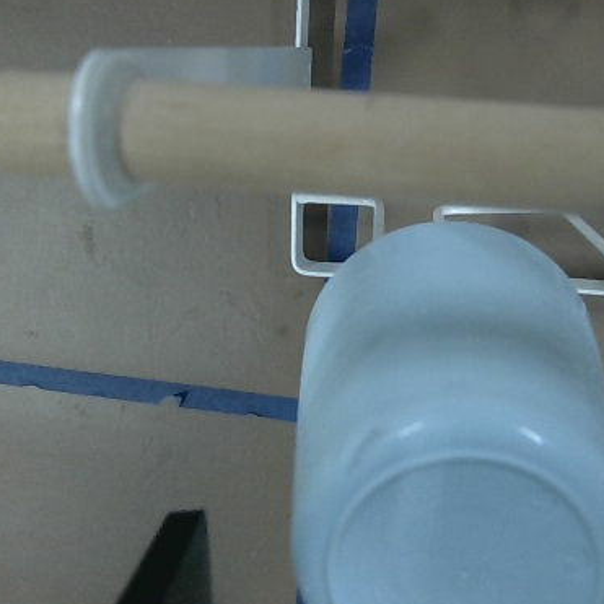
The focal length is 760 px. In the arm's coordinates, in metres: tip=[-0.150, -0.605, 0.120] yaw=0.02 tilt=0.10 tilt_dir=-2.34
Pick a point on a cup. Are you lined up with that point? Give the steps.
Cup: at (466, 512)
Where the gripper would land: (433, 523)
Gap right in the picture ≈ 0.005 m
Gap up in the picture ≈ 0.024 m
Picture right, in the arm's axes = (cos(yaw), sin(yaw)) = (cos(0.02), sin(0.02)) = (1.000, 0.020)
Picture up, in the arm's axes = (-sin(yaw), cos(yaw)) = (-0.020, 1.000)
Move = gap right × picture right + gap up × picture up = 0.005 × (1.000, 0.020) + 0.024 × (-0.020, 1.000) = (0.005, 0.024) m
Goal = tip + move = (-0.150, -0.605) + (0.005, 0.024) = (-0.145, -0.581) m
Length of the move = √(0.005² + 0.024²) = 0.025 m
Lined up (within 0.02 m)? 0.025 ≥ 0.02, so no
